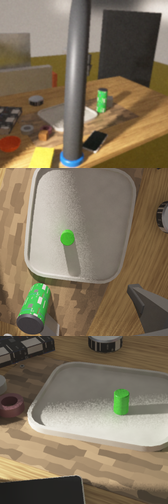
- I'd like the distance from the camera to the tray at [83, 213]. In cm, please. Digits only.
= 32.9
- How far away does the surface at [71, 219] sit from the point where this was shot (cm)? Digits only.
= 33.0
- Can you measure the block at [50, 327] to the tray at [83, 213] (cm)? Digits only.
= 29.4
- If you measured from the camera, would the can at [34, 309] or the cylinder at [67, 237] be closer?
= can
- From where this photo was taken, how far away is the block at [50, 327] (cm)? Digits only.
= 35.5
